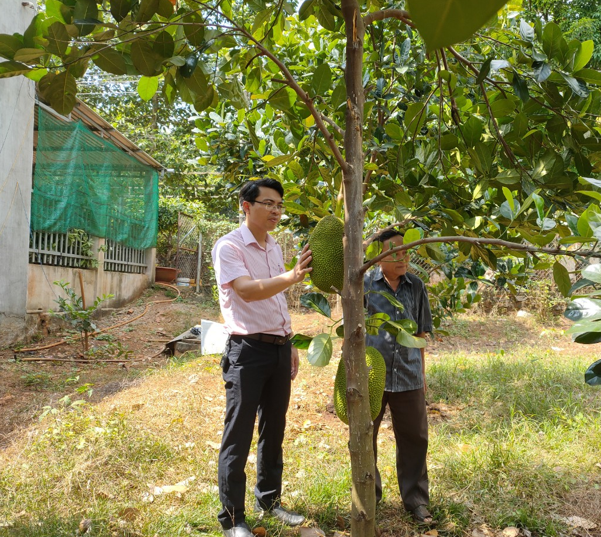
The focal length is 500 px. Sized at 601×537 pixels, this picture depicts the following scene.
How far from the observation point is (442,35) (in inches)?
8.3

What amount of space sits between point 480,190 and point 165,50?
84 cm

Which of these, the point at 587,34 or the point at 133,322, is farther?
the point at 587,34

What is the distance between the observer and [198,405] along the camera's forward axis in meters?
3.88

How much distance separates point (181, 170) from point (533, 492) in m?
11.6

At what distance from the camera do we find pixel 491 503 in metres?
2.49

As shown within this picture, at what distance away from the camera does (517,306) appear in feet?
27.7

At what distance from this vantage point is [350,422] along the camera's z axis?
3.81ft

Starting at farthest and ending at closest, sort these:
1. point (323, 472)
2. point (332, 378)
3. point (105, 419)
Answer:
point (332, 378)
point (105, 419)
point (323, 472)

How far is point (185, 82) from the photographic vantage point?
3.87ft

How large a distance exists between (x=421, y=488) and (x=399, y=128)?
1.88m

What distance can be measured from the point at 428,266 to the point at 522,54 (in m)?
2.99

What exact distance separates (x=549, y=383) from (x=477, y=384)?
1.90 ft

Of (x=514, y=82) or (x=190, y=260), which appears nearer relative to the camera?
(x=514, y=82)

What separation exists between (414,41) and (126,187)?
6825 millimetres

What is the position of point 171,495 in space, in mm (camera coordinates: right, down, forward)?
(-666, 1177, 2576)

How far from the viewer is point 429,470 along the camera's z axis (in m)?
2.89

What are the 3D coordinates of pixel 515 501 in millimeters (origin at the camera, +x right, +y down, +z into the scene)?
(1078, 1165, 2492)

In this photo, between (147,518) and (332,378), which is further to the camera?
(332,378)

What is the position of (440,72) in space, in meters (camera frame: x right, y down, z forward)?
(0.39, -0.54, 1.37)

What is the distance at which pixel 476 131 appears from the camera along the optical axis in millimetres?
1309

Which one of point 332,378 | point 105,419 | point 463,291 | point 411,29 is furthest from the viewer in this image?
point 463,291

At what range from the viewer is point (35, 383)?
471cm
